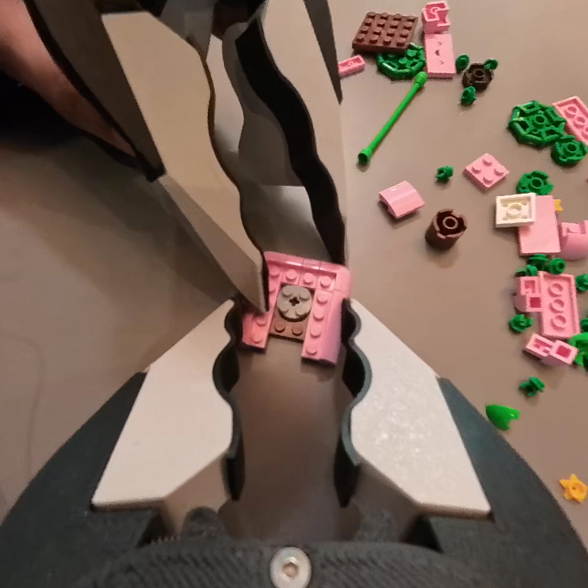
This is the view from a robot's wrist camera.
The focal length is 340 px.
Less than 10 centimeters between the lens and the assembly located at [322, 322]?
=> No.
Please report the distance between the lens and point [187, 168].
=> Approximately 11.5 centimeters.
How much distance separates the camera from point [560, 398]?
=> About 14.4 centimeters from the camera.
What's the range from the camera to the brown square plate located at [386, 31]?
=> The brown square plate located at [386, 31] sits about 22.3 centimeters away.
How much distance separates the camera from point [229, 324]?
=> I'd estimate 11.6 centimeters.
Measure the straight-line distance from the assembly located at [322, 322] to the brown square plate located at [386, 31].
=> approx 18.4 centimeters
